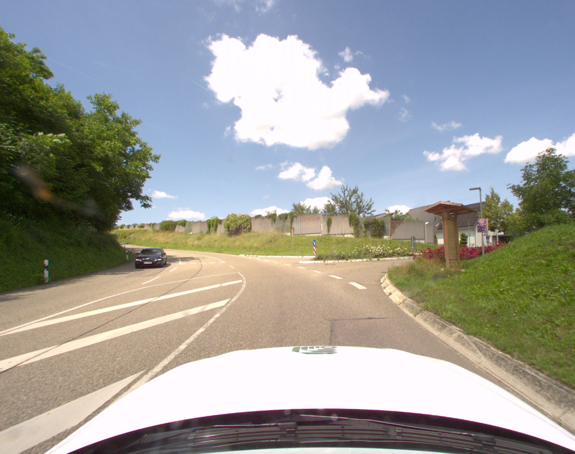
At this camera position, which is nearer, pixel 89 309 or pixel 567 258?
pixel 567 258

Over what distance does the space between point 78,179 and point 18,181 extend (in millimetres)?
5346

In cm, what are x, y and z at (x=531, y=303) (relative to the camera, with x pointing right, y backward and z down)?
(435, -443, 135)

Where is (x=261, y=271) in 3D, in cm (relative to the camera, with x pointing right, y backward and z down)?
(-151, -1633, 264)

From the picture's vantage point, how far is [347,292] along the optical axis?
26.1 ft

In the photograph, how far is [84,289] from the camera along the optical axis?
37.1 feet

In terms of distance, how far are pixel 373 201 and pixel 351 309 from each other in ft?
129

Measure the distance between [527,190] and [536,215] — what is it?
1854 mm

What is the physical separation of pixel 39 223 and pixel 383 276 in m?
20.8

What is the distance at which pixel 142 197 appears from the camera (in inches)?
1103

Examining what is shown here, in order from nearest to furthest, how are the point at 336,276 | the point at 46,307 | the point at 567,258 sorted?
the point at 567,258 → the point at 46,307 → the point at 336,276

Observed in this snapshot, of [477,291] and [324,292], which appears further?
[324,292]

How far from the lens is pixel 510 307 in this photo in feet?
14.6

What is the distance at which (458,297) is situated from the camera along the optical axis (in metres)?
5.40

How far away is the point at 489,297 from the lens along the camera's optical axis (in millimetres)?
5071

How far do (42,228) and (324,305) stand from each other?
19743 mm

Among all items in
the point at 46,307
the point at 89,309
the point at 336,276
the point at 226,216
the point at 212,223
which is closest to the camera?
the point at 89,309

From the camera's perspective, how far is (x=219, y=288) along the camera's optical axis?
10064 millimetres

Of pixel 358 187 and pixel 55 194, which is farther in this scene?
pixel 358 187

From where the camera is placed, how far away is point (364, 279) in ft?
34.8

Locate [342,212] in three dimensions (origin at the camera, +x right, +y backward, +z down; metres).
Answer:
(8.95, -43.04, -2.30)

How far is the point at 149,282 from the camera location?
13.0 m

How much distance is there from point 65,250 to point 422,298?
21.2 m
